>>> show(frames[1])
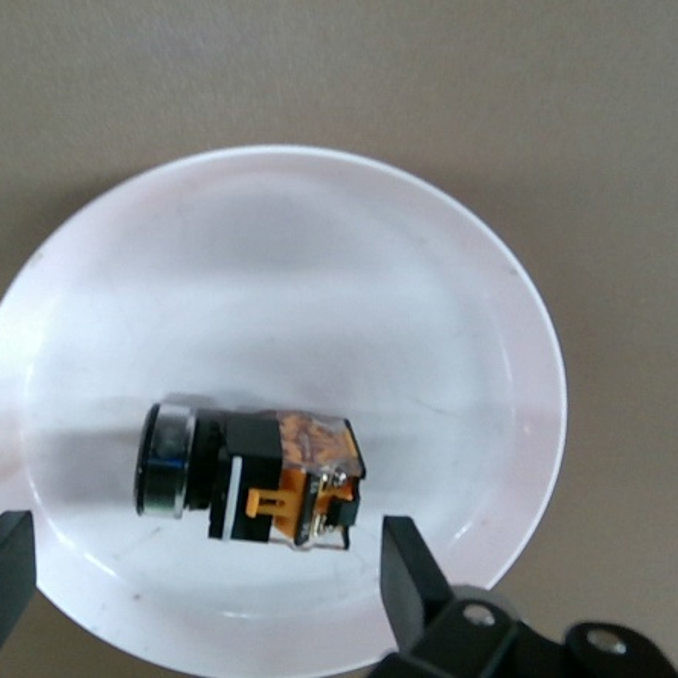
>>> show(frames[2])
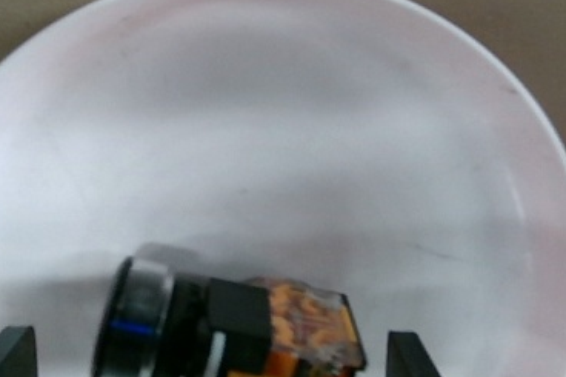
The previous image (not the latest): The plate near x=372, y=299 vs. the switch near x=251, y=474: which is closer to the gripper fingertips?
The switch

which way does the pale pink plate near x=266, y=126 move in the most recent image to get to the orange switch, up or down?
Down

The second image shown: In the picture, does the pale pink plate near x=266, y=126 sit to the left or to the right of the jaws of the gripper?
Right

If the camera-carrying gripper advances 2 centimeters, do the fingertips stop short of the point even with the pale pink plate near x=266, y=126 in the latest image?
No

